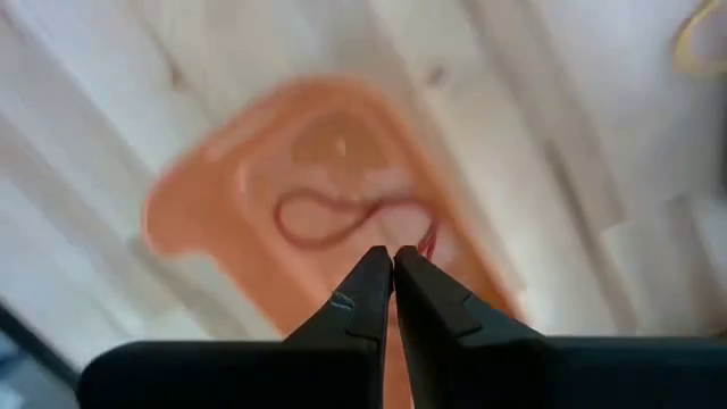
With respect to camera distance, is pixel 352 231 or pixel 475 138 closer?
pixel 475 138

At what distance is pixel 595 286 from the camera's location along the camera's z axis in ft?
0.65

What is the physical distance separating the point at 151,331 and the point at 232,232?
0.10m

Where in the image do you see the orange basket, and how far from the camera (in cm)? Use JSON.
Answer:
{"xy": [227, 205], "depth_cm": 19.5}

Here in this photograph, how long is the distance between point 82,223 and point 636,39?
290 mm

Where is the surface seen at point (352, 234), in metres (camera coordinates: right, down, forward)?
(-0.004, 0.016, 0.196)

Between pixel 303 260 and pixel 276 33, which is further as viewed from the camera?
pixel 303 260

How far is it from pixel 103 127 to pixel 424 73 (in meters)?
0.16

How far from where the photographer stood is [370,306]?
0.226 ft

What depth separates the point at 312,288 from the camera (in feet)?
0.69

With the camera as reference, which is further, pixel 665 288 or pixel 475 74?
pixel 665 288

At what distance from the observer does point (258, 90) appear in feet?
0.57

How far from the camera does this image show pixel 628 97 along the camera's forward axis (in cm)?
16.2

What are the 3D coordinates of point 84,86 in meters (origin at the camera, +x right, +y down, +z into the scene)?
(-0.135, -0.057, 0.178)

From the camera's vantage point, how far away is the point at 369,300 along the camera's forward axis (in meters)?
0.07

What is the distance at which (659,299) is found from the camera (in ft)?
0.65

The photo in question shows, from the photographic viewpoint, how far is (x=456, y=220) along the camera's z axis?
0.19m

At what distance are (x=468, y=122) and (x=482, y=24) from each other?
4.1cm

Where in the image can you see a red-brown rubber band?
[341, 216]
